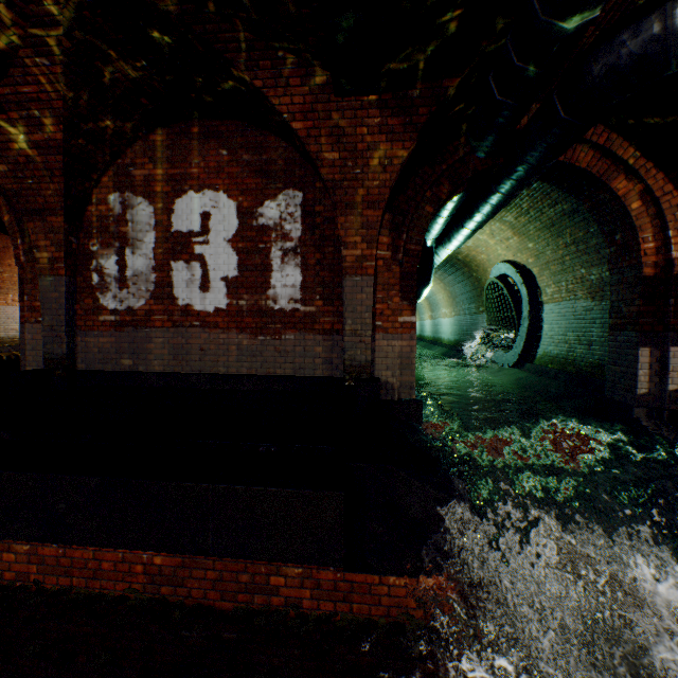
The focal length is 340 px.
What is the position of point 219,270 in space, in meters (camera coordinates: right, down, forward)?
(-1.93, -1.11, 5.49)

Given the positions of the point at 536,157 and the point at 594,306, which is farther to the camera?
the point at 594,306

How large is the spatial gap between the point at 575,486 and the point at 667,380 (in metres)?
2.42

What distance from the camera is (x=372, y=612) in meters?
3.14

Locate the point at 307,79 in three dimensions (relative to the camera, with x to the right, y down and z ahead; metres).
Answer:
(-0.37, -3.08, 4.03)

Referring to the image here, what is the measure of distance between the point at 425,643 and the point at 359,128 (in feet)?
18.2

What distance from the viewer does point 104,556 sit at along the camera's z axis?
11.1 ft

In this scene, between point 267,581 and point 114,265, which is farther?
point 114,265

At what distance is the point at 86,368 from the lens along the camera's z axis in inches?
228

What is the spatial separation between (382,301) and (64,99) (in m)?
4.98

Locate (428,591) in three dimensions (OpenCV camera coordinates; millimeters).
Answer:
(813, 2294, 3078)

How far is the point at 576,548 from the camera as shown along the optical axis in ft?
10.1

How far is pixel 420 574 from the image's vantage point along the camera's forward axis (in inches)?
118

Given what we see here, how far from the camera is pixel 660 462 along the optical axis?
4.00m

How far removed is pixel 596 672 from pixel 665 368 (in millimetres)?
3876

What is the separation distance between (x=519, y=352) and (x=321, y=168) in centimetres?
802

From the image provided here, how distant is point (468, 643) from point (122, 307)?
6320 millimetres

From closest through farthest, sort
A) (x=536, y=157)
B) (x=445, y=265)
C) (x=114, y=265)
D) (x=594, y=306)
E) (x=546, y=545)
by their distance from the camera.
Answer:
1. (x=546, y=545)
2. (x=536, y=157)
3. (x=114, y=265)
4. (x=594, y=306)
5. (x=445, y=265)

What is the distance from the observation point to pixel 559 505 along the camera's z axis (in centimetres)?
358

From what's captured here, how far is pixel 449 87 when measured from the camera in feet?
13.1

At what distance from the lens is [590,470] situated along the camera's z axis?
4.12m

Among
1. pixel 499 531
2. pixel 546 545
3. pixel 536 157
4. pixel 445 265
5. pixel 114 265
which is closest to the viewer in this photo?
pixel 499 531

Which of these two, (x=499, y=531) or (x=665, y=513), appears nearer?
(x=499, y=531)
